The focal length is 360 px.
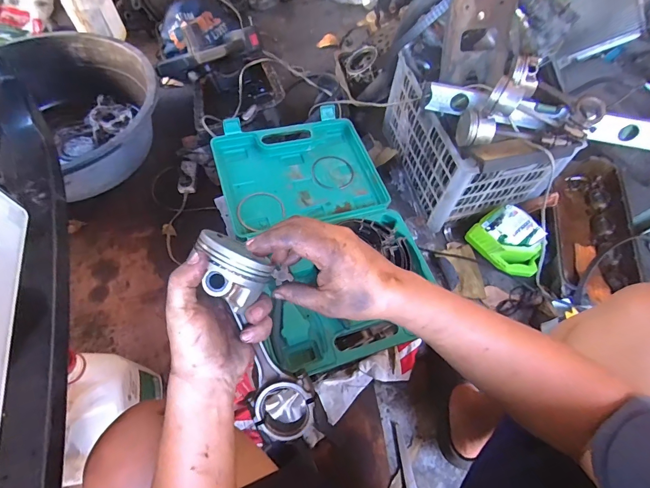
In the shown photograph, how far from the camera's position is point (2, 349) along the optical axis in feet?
0.99

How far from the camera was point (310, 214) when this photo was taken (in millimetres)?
609

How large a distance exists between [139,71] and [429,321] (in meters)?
1.07

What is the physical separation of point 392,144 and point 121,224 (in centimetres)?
80.3

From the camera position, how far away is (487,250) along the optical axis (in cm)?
89.7

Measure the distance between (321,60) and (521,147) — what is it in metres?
0.97

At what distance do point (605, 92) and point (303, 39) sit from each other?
109.6 centimetres

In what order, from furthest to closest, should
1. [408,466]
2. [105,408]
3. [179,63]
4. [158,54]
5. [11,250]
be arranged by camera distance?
[158,54], [179,63], [408,466], [105,408], [11,250]

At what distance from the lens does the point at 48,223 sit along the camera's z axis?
0.47 m

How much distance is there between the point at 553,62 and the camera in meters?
0.75

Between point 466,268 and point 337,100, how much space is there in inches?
23.22

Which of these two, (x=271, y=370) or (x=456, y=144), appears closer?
(x=271, y=370)

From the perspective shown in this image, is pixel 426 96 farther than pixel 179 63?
No

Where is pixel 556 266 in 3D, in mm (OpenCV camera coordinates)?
(551, 53, 849)

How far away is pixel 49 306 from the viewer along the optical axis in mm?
409

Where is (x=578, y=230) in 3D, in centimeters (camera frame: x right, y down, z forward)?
(65.1, -3.5, 91.8)

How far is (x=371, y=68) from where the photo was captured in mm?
1080

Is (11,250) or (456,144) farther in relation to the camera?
(456,144)

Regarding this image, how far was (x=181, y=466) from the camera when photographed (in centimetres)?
28.1

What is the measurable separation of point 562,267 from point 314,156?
0.64 metres

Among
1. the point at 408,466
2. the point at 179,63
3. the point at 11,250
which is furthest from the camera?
the point at 179,63

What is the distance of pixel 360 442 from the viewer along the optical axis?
0.72 meters

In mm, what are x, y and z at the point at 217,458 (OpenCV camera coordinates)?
(-89, 177, 295)
